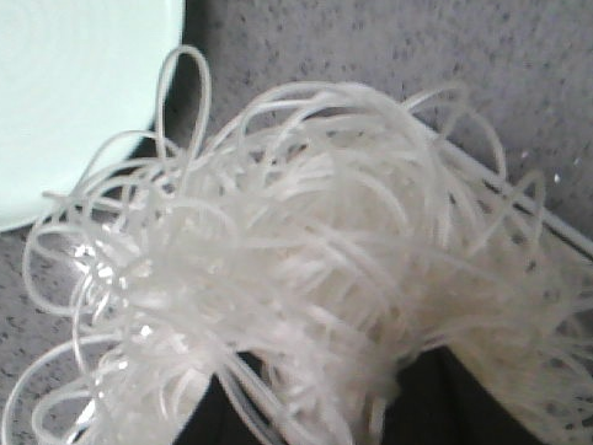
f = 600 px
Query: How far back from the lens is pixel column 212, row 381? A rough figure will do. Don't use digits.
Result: four inches
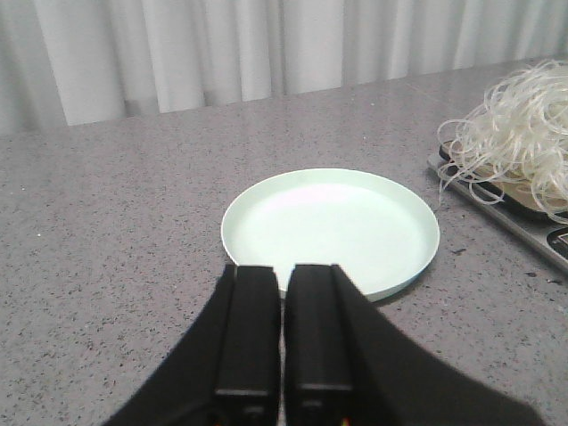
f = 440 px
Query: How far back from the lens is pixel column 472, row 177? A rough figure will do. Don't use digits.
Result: sixteen inches
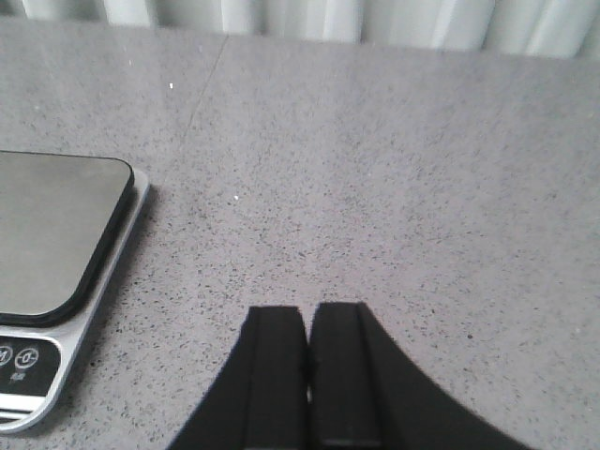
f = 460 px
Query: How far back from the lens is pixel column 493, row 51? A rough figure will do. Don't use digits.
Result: twenty-three inches
